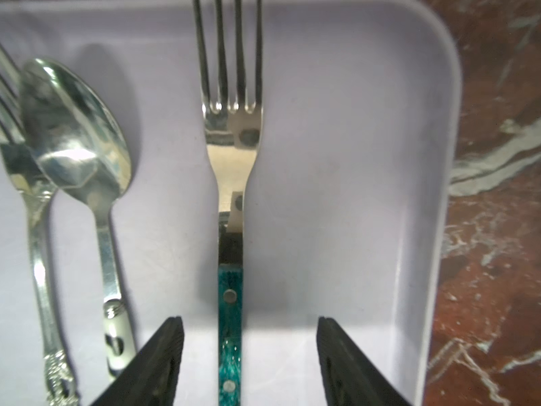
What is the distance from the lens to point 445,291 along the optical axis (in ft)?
0.418

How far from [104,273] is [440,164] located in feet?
0.525

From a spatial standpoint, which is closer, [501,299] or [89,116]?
[89,116]

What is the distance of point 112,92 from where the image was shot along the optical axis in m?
0.089

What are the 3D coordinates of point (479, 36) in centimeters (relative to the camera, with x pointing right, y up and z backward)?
(8.7, 6.5, -10.3)

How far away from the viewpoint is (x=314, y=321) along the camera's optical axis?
0.120 m

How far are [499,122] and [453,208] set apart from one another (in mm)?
39

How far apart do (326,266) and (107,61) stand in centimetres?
12.8

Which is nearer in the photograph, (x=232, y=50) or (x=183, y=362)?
(x=232, y=50)

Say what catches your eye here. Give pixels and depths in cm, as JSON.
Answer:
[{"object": "teal-handled steel fork", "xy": [230, 157], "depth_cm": 9.9}, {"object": "lavender tray", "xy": [350, 175], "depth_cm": 10.7}]

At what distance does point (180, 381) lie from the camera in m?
0.120

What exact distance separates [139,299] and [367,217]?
117mm

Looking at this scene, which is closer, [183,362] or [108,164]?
[108,164]

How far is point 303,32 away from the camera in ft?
0.306

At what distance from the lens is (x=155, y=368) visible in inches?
2.68

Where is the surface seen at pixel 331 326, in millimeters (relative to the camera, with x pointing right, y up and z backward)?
(22, -43, -87)

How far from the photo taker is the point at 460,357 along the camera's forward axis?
0.448 feet

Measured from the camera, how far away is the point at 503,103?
0.110 meters
